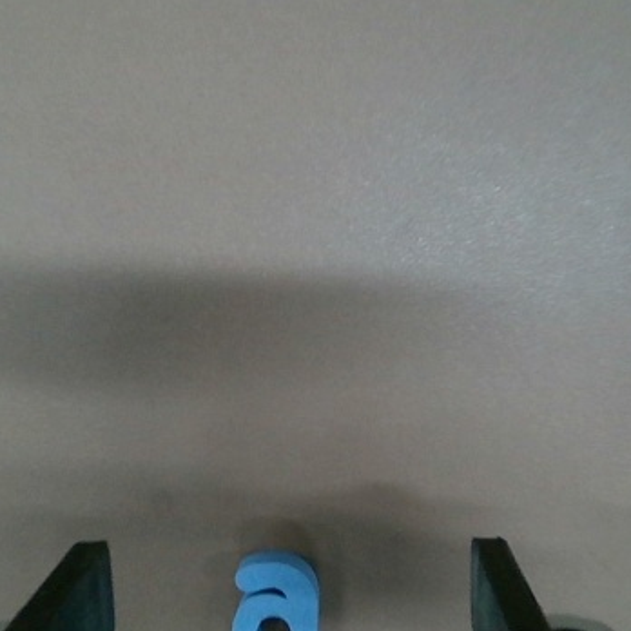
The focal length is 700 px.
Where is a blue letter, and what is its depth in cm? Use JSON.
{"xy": [274, 622], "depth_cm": 19.9}
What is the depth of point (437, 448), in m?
0.195
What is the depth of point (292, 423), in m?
0.197
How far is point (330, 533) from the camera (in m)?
0.198
